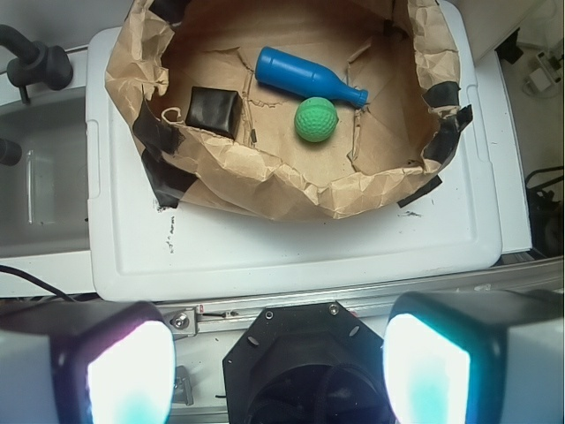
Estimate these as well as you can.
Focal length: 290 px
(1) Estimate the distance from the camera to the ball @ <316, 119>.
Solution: 26.1cm.
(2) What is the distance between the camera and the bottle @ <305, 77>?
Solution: 27.2cm.
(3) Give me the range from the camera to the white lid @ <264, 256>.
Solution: 28.6cm.
